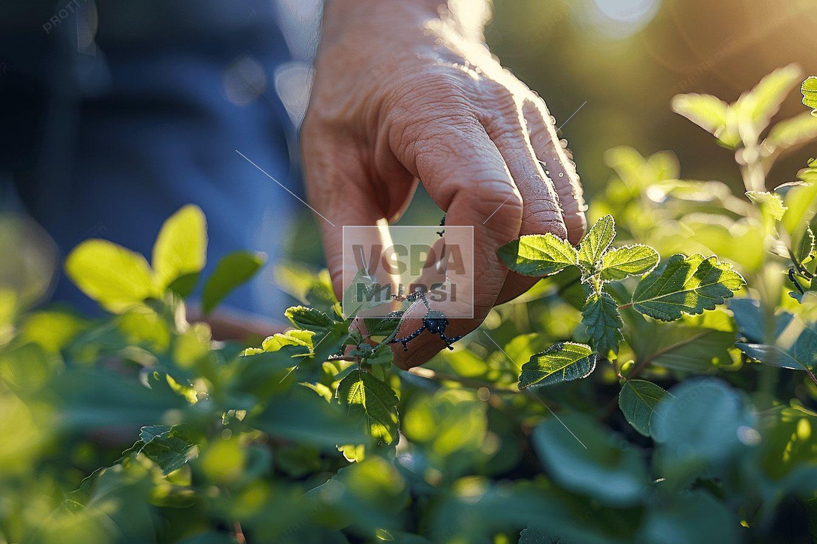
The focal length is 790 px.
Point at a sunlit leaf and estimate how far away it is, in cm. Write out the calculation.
Pixel: (686, 287)
Endpoints: (632, 301), (738, 273)
Size in pixels = √((738 - 632)² + (301 - 273)²) = 110 px
True size ≈ 5.2 cm
Distance = focal length × true size / size in pixels = 790 × 5.2 / 110 = 37.3 cm
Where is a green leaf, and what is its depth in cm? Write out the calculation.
Pixel: (591, 460)
Endpoints: (536, 427), (644, 493)
Size in pixels = √((644 - 536)² + (493 - 427)²) = 127 px
True size ≈ 4.1 cm
Distance = focal length × true size / size in pixels = 790 × 4.1 / 127 = 25.5 cm
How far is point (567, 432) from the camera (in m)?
0.259
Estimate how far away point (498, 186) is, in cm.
45.2
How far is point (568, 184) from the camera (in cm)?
49.6
